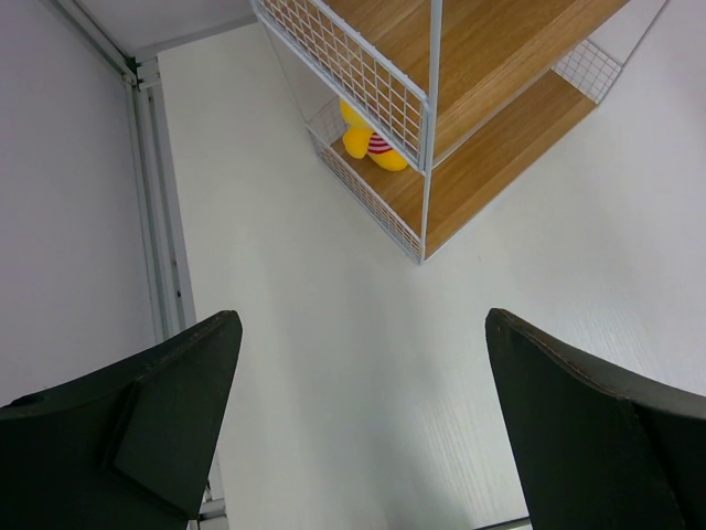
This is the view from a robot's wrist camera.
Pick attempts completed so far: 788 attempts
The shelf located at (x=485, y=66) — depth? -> About 28.7 centimetres
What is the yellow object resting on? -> It is resting on the lower wooden board of the wire-sided shelf unit.
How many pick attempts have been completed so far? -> 788 attempts
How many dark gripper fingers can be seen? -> There are two dark gripper fingers.
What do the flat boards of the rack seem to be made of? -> They seem to be made of wood or a wood-look material.
